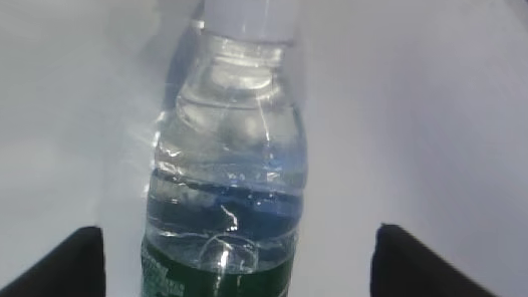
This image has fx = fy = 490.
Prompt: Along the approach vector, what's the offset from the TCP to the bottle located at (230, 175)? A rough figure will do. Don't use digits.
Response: Five centimetres

